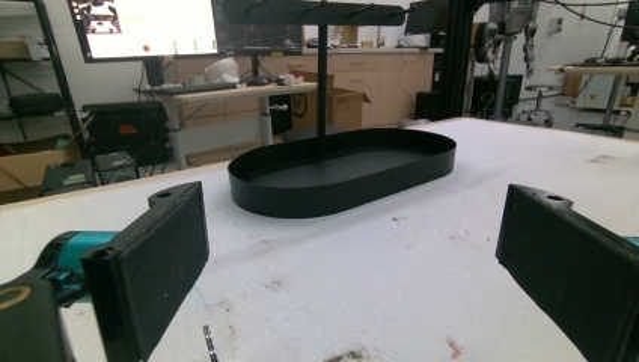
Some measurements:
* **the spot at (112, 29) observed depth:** 1.5 m
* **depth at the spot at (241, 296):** 0.2 m
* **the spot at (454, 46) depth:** 1.9 m
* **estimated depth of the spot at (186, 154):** 1.9 m
